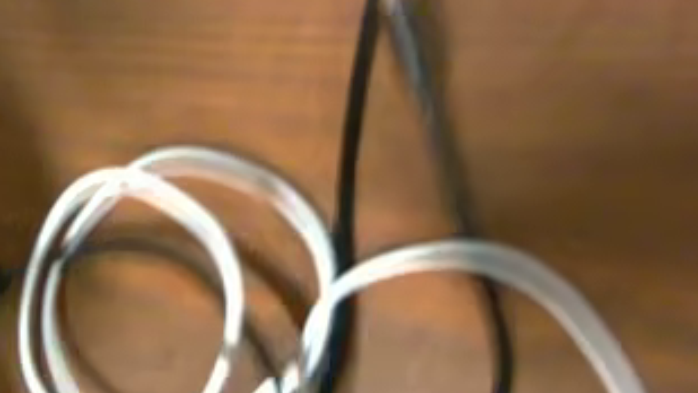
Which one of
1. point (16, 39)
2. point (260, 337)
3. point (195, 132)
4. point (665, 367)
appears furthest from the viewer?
point (16, 39)

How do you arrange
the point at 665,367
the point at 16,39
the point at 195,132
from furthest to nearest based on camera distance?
1. the point at 16,39
2. the point at 195,132
3. the point at 665,367

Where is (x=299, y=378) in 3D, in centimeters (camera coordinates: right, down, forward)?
(-1.4, 5.2, 20.6)

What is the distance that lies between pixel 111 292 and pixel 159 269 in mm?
18

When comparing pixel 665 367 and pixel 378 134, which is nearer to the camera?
pixel 665 367

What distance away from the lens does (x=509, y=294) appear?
0.667 ft

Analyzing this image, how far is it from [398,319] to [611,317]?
5.3 centimetres

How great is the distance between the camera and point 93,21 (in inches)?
9.98

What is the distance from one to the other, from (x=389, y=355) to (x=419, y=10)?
0.102m

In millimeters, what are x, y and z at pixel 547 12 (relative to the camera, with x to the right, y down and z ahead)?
(53, -50, 221)

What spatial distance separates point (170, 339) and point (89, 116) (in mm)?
84

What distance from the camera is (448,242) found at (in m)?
0.209

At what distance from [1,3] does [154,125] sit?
0.087 meters

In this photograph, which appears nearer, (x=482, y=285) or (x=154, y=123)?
(x=482, y=285)

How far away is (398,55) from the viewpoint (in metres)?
0.227

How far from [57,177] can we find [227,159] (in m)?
0.062

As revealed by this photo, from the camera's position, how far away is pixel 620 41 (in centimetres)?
21.5

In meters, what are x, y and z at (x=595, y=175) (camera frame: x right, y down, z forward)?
(0.063, -0.005, 0.207)

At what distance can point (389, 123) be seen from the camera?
0.729ft

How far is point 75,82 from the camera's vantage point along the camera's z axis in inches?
9.79

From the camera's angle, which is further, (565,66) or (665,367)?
(565,66)

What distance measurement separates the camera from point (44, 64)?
25.3 cm

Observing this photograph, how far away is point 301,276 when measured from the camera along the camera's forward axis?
0.215 m
